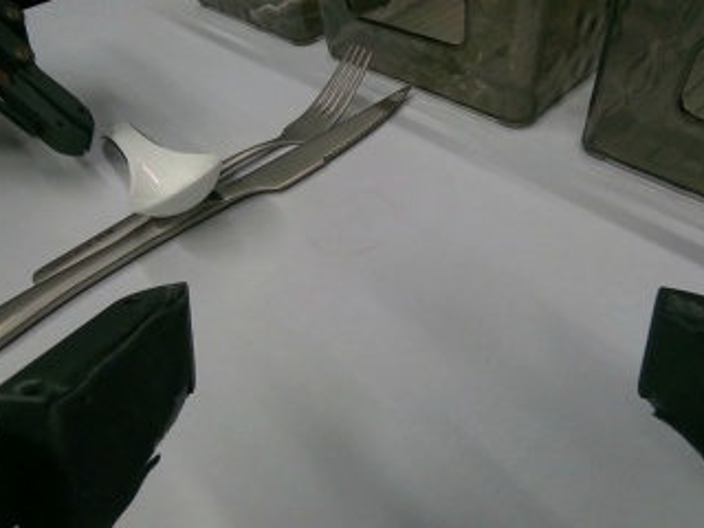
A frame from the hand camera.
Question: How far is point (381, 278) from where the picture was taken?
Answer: 18.3cm

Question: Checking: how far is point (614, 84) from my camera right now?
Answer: 18.3cm

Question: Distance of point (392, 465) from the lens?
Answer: 13.7cm

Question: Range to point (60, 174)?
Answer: 26.6cm

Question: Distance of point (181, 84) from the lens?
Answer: 31.4cm

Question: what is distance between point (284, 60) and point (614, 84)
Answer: 20.5cm

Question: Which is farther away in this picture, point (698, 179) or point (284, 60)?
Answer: Point (284, 60)

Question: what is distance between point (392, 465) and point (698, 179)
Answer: 15.8cm

